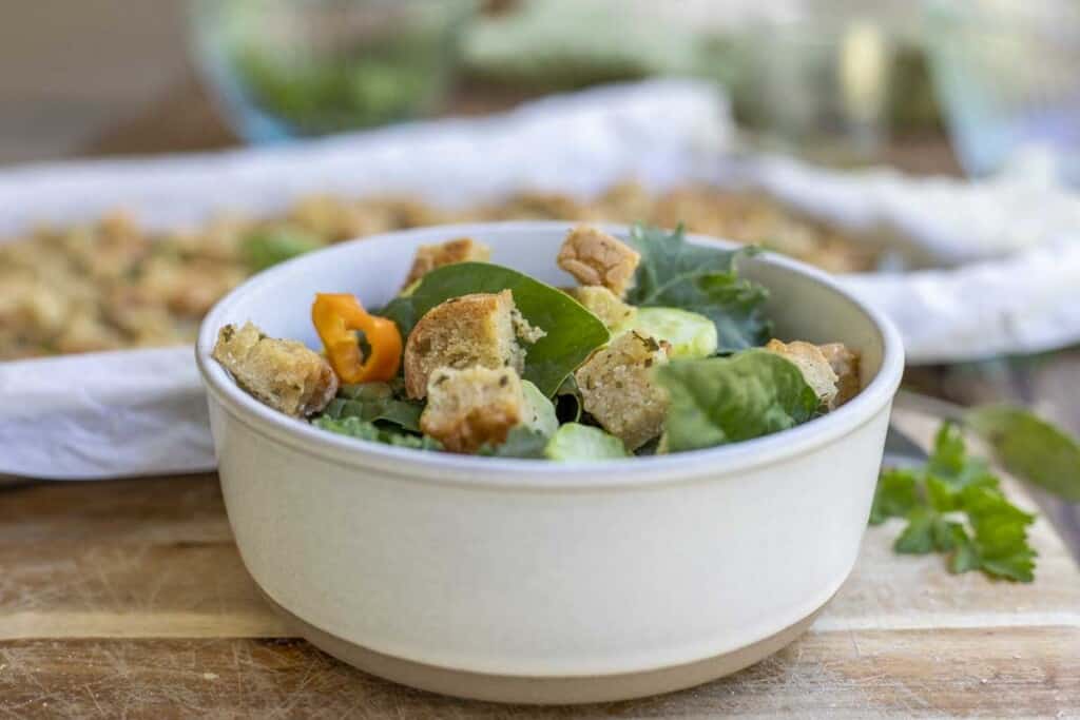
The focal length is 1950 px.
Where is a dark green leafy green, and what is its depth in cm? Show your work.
Position in the image: (529, 302)
Opposite edges: (419, 284), (598, 347)
Size in pixels = √((598 - 419)² + (347 - 284)²) = 190 px
Physical size ≈ 4.4 cm
Depth = focal length × physical size / size in pixels = 1950 × 4.4 / 190 = 45.2 cm
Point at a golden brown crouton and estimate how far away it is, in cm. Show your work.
Position in the image: (276, 370)
Opposite edges: (217, 339), (331, 399)
Size in pixels = √((331 - 217)² + (399 - 339)²) = 129 px
Physical size ≈ 2.9 cm
Depth = focal length × physical size / size in pixels = 1950 × 2.9 / 129 = 43.8 cm
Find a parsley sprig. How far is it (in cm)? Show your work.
Position in the image: (957, 511)
Opposite edges: (892, 468), (1033, 566)
Size in pixels = √((1033 - 892)² + (566 - 468)²) = 172 px
Physical size ≈ 4.4 cm
Depth = focal length × physical size / size in pixels = 1950 × 4.4 / 172 = 49.9 cm
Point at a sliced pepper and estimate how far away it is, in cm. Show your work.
Position in the image: (347, 344)
Opposite edges: (315, 295), (393, 376)
Size in pixels = √((393 - 315)² + (376 - 295)²) = 112 px
Physical size ≈ 2.7 cm
Depth = focal length × physical size / size in pixels = 1950 × 2.7 / 112 = 47.0 cm
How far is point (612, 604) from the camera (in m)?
0.395
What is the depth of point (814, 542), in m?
0.412
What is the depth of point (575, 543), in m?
0.388
